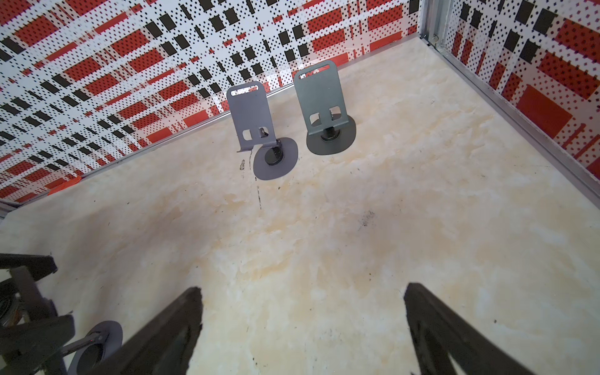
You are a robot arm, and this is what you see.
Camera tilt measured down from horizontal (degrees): 53
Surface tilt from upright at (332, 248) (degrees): 90
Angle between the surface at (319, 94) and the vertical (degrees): 31
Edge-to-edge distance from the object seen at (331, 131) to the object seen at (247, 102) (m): 0.02
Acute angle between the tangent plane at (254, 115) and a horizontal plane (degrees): 57
